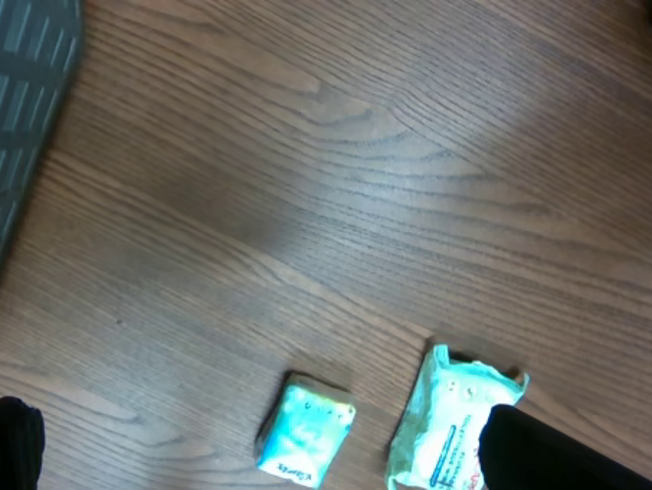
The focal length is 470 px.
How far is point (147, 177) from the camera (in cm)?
32.7
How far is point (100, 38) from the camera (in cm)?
30.7
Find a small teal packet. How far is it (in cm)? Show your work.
Position in the image: (307, 427)
Endpoints: (282, 478), (328, 386)
Apparent span = sqrt((328 - 282)^2 + (478 - 386)^2) = 103 px
Physical span ≈ 7.6 cm
Distance from the camera = focal length * physical span / apparent span = 470 * 7.6 / 103 = 34.7 cm
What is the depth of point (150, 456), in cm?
37.7
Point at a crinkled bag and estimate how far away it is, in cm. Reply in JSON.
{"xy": [461, 388], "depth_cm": 33.5}
